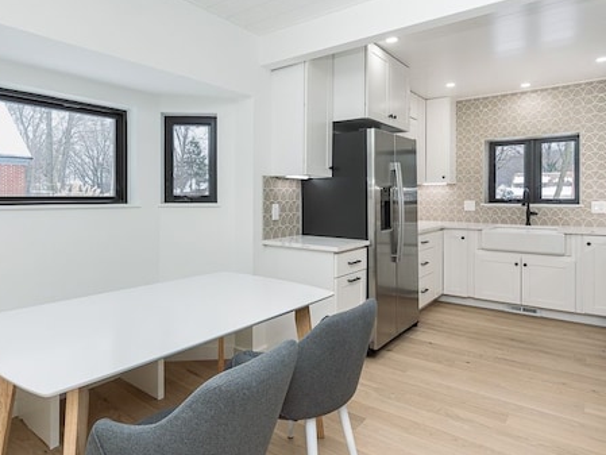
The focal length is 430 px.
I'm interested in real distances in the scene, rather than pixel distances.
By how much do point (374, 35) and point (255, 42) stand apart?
3.34 feet

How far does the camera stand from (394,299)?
3.61m

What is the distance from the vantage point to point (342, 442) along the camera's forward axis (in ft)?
7.43

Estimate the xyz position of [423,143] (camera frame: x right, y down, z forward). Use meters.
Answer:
(1.40, -0.99, 5.06)

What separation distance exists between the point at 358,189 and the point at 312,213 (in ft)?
1.64

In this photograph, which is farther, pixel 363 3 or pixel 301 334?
pixel 363 3

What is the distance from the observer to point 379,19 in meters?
2.59

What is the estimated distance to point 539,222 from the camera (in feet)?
15.6

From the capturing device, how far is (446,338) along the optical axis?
3.84 metres

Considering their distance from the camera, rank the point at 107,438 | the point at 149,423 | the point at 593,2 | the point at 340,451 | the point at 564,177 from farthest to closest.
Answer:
the point at 564,177, the point at 593,2, the point at 340,451, the point at 149,423, the point at 107,438

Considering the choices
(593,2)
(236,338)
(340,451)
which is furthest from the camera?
(236,338)

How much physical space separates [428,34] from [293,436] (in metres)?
2.81

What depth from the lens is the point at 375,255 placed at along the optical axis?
3.31m

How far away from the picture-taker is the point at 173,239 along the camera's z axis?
3283 mm

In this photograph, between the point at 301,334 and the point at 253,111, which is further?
the point at 253,111

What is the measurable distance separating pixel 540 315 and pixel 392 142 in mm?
2487

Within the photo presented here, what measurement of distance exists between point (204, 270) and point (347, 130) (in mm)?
1703

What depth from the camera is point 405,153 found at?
3.77m

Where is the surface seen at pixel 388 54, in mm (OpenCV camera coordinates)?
(714, -1464, 3591)

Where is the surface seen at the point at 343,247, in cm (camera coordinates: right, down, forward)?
(28, 14, 300)

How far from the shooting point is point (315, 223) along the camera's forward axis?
3637 mm

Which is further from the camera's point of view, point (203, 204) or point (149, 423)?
point (203, 204)

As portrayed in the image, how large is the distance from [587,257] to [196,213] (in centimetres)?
357
